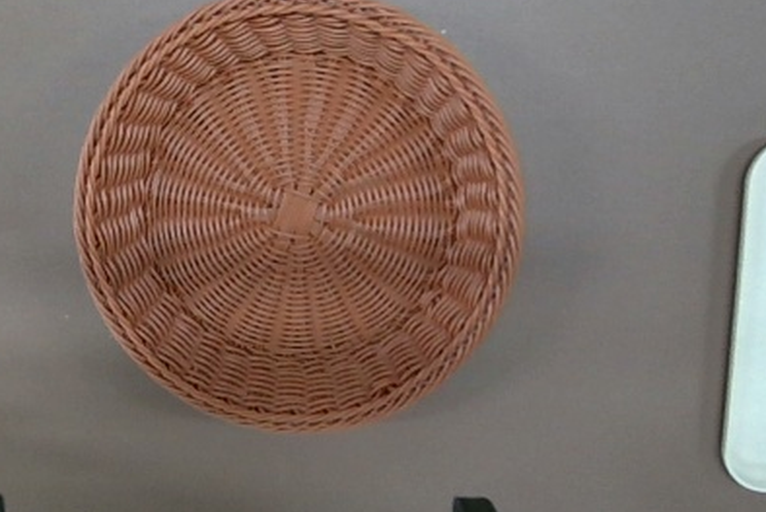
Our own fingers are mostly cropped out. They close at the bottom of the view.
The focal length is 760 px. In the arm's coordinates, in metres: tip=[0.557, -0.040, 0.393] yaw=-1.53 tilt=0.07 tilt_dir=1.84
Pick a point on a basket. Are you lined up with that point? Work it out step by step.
Basket: at (296, 207)
Where the gripper would land: (306, 241)
Gap right in the picture ~ -0.006 m
Gap up in the picture ~ 0.024 m
Picture right, in the arm's axes = (cos(yaw), sin(yaw)) = (cos(-1.53), sin(-1.53)) = (0.041, -0.999)
Picture up, in the arm's axes = (-sin(yaw), cos(yaw)) = (0.999, 0.041)
Move = gap right * picture right + gap up * picture up = -0.006 * (0.041, -0.999) + 0.024 * (0.999, 0.041) = (0.024, 0.007) m
Goal = tip + move = (0.557, -0.040) + (0.024, 0.007) = (0.581, -0.033) m
Distance to move = sqrt(0.024**2 + 0.007**2) = 0.025 m
Lined up (within 0.02 m)? 0.025 >= 0.02, so no
